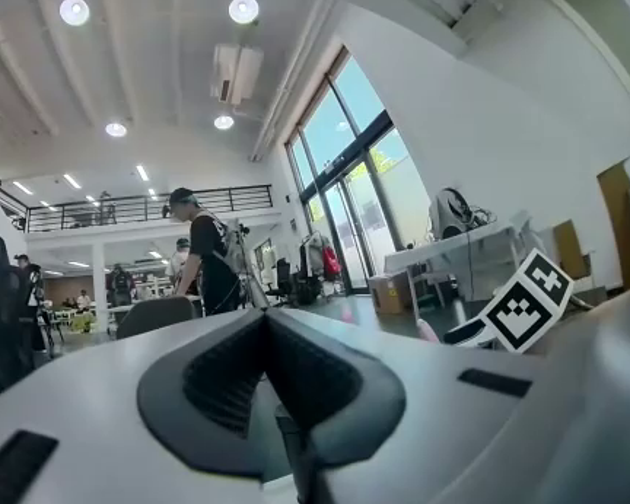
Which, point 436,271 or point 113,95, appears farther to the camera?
point 113,95

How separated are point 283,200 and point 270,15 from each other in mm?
4792

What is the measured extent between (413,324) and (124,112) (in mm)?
8197

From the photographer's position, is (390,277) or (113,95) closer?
(390,277)

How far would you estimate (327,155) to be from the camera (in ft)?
15.28

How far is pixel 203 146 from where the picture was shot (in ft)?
18.75

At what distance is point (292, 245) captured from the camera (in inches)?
248.39

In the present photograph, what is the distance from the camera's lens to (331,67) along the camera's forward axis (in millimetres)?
3638

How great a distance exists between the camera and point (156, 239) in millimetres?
5121

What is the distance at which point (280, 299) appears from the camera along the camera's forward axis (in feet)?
18.60

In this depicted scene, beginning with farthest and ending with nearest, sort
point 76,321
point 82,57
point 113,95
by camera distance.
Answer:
point 76,321, point 113,95, point 82,57

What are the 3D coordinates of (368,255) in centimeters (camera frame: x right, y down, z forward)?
(100.3, 8.1, 426.2)

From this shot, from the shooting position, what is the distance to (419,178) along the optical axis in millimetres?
3045

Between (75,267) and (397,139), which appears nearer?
(397,139)

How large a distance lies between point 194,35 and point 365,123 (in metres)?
4.21

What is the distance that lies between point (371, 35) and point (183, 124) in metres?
5.85

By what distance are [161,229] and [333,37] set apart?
6.20m

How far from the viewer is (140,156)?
4.70 m

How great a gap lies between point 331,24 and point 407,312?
4908 millimetres

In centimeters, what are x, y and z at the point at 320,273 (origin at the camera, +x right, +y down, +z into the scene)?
(11.6, 46.4, 492.8)

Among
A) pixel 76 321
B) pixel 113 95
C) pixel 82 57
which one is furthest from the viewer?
pixel 76 321

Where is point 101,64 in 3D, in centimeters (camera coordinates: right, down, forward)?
(-494.1, -434.0, 236.3)

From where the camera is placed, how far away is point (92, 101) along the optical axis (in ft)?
10.14
